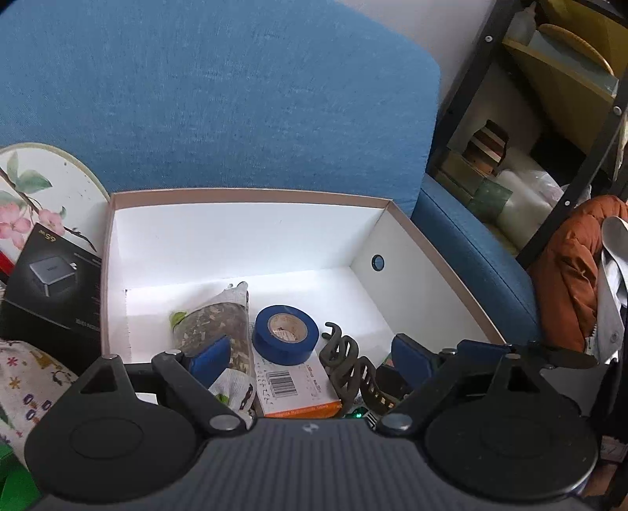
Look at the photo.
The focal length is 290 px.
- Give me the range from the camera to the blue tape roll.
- 22.5 cm
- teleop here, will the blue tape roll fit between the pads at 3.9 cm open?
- no
